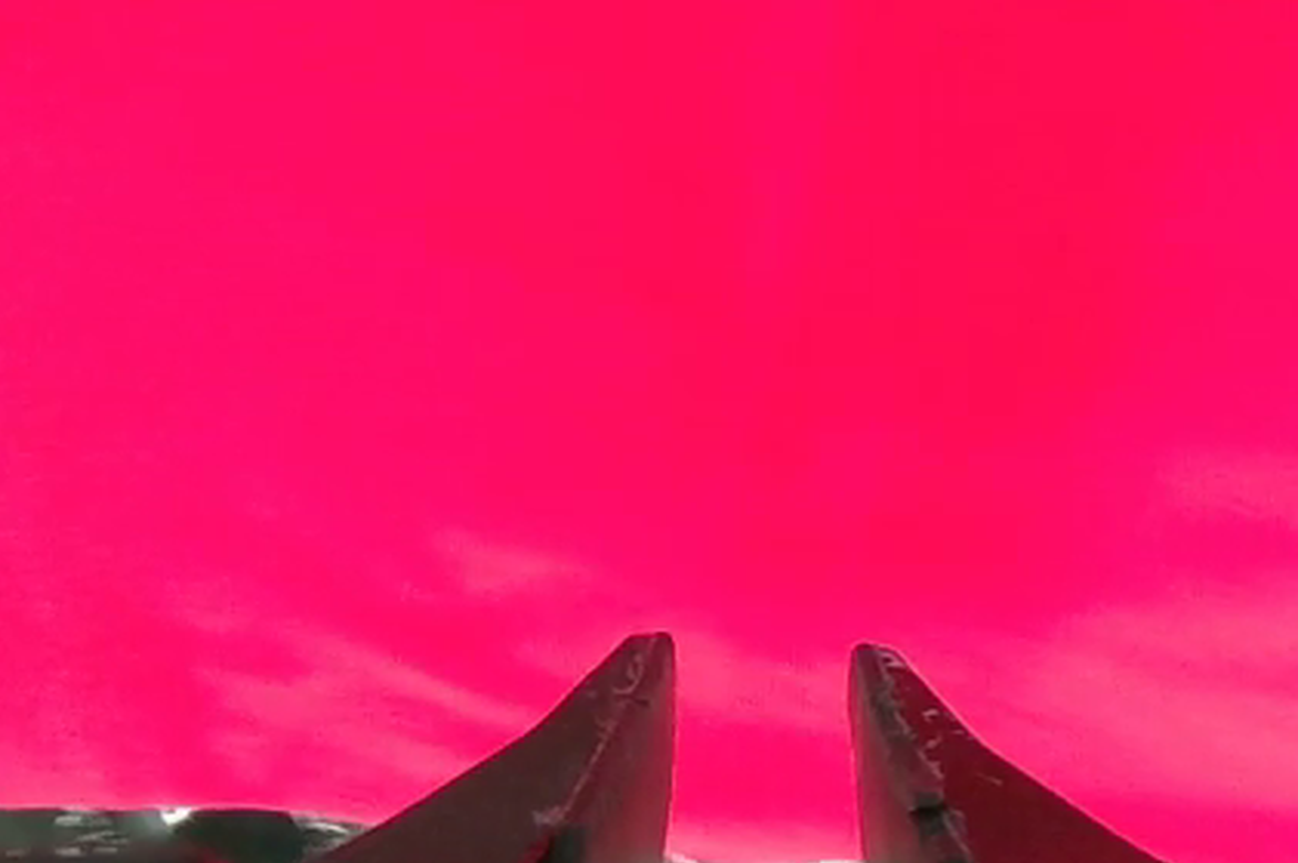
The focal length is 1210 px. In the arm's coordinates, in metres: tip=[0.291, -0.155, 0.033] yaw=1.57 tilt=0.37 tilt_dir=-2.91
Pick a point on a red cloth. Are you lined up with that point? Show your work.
Red cloth: pixel (396, 266)
Where the gripper would land: (780, 561)
Error right in the picture: about -0.052 m
Error up in the picture: about 0.041 m
Picture right, in the arm's axes = (cos(yaw), sin(yaw)) = (cos(1.57), sin(1.57)) = (0.001, 1.000)
Picture up, in the arm's axes = (-sin(yaw), cos(yaw)) = (-1.000, 0.001)
Move = error right * picture right + error up * picture up = -0.052 * (0.001, 1.000) + 0.041 * (-1.000, 0.001) = (-0.041, -0.052) m
Goal = tip + move = (0.291, -0.155) + (-0.041, -0.052) = (0.250, -0.207) m
Length of the move = sqrt((-0.041)^2 + (-0.052)^2) = 0.066 m
Lined up (within 0.02 m)? 0.066 >= 0.02, so no
